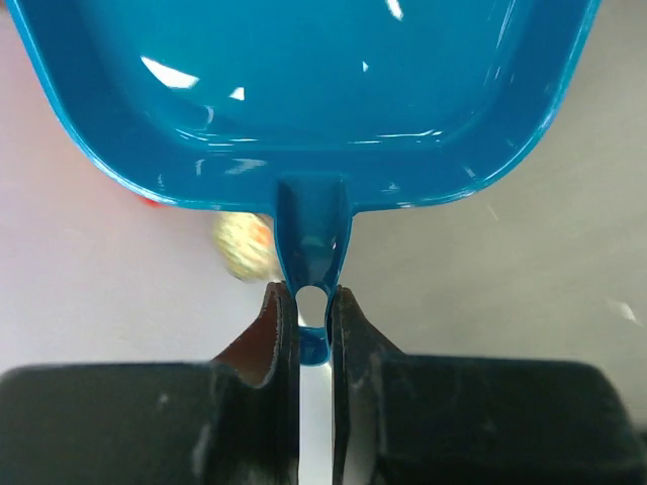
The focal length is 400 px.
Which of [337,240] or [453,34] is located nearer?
[453,34]

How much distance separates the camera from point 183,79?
10.4cm

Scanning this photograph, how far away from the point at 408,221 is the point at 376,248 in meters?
0.048

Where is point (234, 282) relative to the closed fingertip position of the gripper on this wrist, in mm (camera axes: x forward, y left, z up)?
(392, 120, -33)

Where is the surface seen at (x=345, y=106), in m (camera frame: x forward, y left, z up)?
(0.109, -0.006, 0.038)

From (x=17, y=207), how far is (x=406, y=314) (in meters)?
0.415

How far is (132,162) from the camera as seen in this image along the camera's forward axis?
0.104m

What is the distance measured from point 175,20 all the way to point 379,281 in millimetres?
354

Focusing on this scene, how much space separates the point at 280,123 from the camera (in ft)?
0.366

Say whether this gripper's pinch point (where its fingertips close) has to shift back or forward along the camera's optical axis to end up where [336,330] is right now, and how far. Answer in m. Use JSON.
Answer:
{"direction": "back", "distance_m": 0.052}

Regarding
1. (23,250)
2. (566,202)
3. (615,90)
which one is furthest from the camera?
(23,250)

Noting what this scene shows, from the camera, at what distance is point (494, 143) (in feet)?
0.333

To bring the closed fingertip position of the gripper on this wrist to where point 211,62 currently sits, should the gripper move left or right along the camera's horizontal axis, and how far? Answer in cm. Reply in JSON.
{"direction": "left", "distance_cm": 2.6}

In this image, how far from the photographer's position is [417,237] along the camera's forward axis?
385mm

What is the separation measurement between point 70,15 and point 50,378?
91 millimetres

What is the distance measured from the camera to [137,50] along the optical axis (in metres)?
0.100

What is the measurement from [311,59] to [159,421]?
0.095 metres

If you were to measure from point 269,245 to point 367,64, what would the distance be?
0.370 m

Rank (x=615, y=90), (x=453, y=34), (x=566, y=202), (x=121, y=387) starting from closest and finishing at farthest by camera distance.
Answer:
1. (x=121, y=387)
2. (x=453, y=34)
3. (x=615, y=90)
4. (x=566, y=202)

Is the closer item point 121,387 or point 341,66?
point 121,387

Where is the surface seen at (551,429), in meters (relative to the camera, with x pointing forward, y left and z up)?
(0.031, -0.018, -0.015)

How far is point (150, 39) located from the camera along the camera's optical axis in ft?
0.326

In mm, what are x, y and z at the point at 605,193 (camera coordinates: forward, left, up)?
(290, -207, 38)

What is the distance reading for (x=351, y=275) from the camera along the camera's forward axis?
1.450 feet

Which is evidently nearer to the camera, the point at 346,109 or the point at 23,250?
the point at 346,109

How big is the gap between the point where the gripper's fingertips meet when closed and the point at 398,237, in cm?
25.9

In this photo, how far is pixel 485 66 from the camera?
0.335 ft
